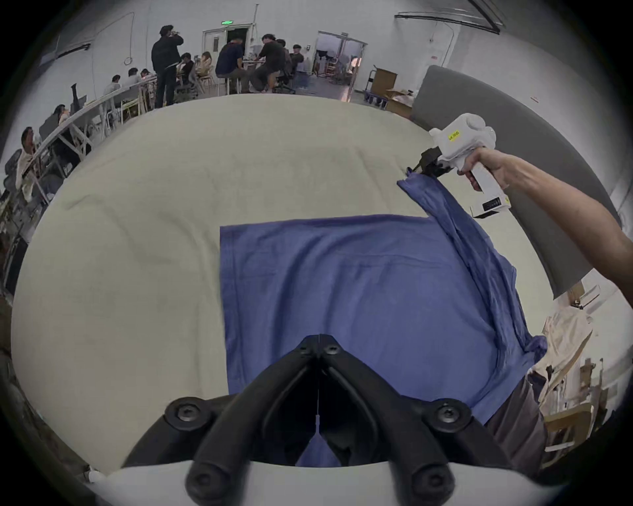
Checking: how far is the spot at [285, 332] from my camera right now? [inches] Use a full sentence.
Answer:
In this image, the depth of the spot at [285, 332] is roughly 6.8 inches.
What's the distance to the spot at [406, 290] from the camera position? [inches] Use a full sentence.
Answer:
The distance from the camera to the spot at [406, 290] is 8.8 inches.
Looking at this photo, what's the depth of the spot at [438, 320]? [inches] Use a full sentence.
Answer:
Measured from the camera, the spot at [438, 320] is 8.0 inches away.
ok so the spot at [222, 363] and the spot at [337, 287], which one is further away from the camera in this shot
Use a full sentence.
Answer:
Out of the spot at [222, 363] and the spot at [337, 287], the one further from the camera is the spot at [337, 287].
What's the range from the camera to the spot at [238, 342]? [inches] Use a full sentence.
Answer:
The range from the camera to the spot at [238, 342] is 6.2 inches.
